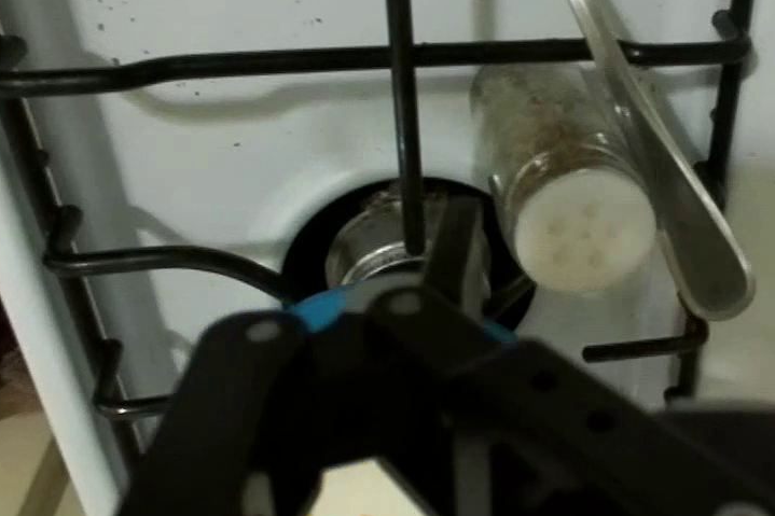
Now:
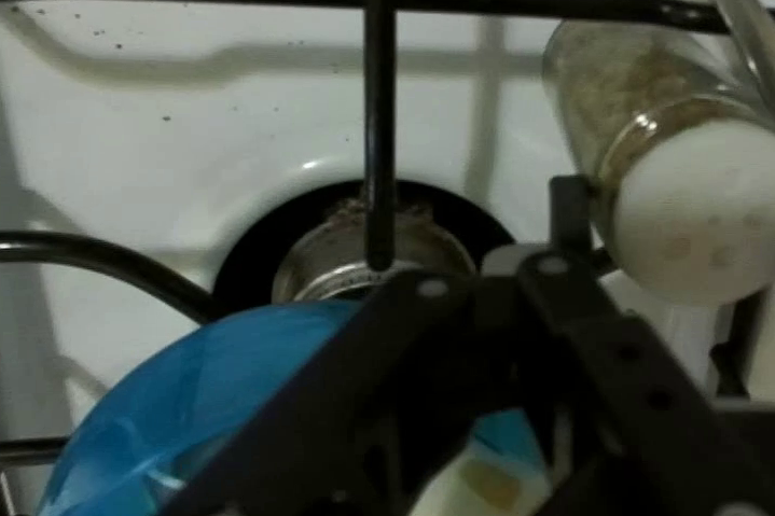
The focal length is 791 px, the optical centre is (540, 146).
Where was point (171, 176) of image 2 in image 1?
[243, 187]
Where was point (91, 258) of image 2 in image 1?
[204, 261]
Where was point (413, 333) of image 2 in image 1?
on the gripper
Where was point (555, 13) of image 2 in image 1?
[532, 59]
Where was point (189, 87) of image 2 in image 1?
[252, 120]
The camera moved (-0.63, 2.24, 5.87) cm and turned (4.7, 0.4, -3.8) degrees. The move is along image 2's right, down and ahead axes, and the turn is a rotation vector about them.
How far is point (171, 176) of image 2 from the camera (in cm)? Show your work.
Match in image 1: (243, 187)
Lens distortion: small
With the camera's turn undone = (243, 187) rotated by (-4.7, -0.4, 3.8) degrees = (230, 232)
Parallax in x = 230 - 171 = 59 px
Pixels from centre = 230 - 540 = -310 px
Depth = (focal length * move right - pixels from centre * move ahead) / parallax = (791 * (-0.63) - (-310) * 5.87) / 59 = (-498.33 - (-1819.7)) / 59 = 1321.37 / 59 = 22.4 cm
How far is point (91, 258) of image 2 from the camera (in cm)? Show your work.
Match in image 1: (204, 261)
Lens distortion: small
With the camera's turn undone = (204, 261) rotated by (-4.7, -0.4, 3.8) degrees = (183, 305)
Parallax in x = 183 - 91 = 92 px
Pixels from centre = 183 - 540 = -357 px
Depth = (focal length * move right - pixels from centre * move ahead) / parallax = (791 * (-0.63) - (-357) * 5.87) / 92 = (-498.33 - (-2095.59)) / 92 = 1597.26 / 92 = 17.4 cm
